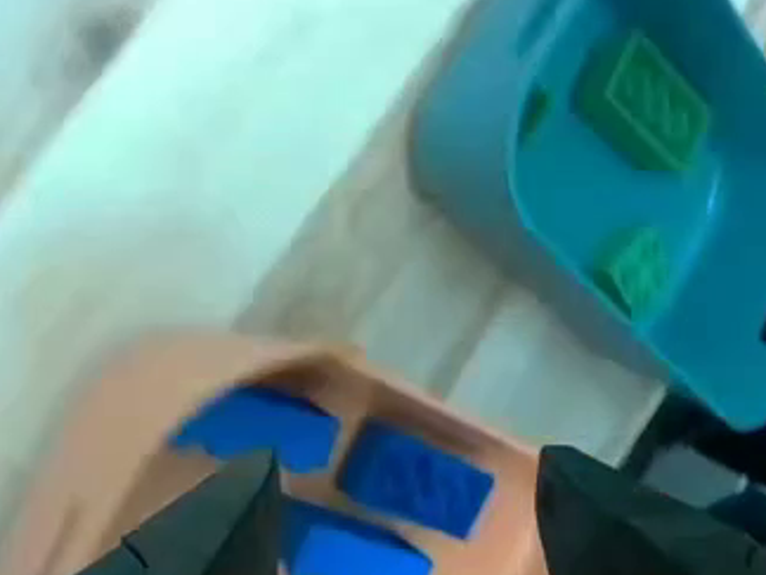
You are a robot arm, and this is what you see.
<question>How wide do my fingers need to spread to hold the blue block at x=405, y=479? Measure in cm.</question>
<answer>3.3cm</answer>
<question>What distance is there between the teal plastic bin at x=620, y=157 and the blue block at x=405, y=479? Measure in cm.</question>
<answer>18.0cm</answer>
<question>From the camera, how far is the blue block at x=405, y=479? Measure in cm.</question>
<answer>31.0cm</answer>
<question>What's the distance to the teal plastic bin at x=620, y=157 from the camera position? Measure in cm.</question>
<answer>35.2cm</answer>
